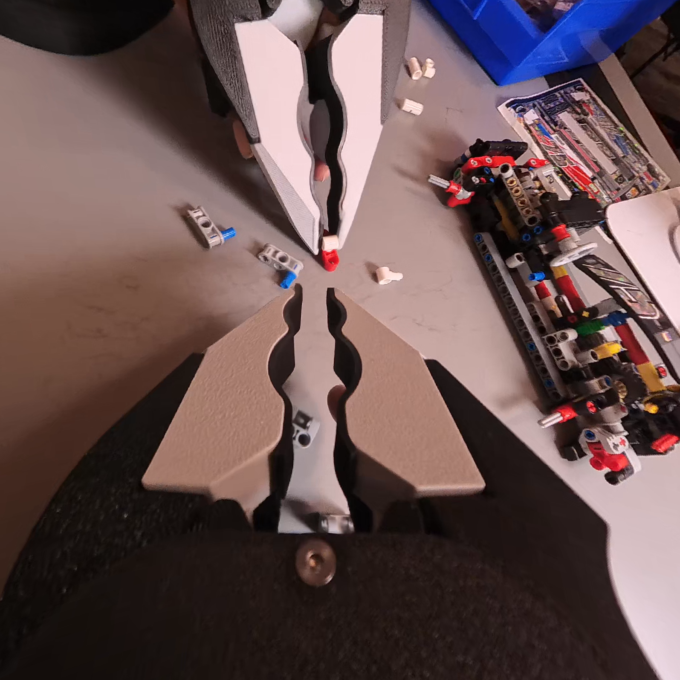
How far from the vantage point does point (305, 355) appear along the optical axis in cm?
17.3

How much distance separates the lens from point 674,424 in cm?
19.0

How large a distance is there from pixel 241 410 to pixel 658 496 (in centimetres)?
28.9

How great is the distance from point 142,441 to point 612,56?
72.3 centimetres

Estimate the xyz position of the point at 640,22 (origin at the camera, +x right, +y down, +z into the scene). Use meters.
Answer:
(0.342, -0.367, 0.402)

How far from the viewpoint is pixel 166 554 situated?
5.0 cm

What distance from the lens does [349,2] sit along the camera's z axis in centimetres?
13.4

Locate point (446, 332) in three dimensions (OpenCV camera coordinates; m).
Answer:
(0.063, -0.005, 0.214)

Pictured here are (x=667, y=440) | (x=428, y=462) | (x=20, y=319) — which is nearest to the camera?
(x=428, y=462)

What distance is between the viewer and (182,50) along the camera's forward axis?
0.200 metres

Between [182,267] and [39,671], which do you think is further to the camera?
[182,267]

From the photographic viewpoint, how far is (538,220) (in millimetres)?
218

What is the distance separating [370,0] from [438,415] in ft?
0.549

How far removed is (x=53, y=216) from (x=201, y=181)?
71 mm

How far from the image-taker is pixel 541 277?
225 mm

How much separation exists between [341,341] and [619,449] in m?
0.192

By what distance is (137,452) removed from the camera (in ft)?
0.222

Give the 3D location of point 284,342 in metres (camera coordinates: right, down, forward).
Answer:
(-0.017, 0.000, 0.101)

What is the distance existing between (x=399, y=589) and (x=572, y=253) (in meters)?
0.207

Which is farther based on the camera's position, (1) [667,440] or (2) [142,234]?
(1) [667,440]

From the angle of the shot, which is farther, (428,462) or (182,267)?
(182,267)

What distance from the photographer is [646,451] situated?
8.28 inches

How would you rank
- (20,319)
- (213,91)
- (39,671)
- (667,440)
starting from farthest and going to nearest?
(667,440)
(213,91)
(20,319)
(39,671)
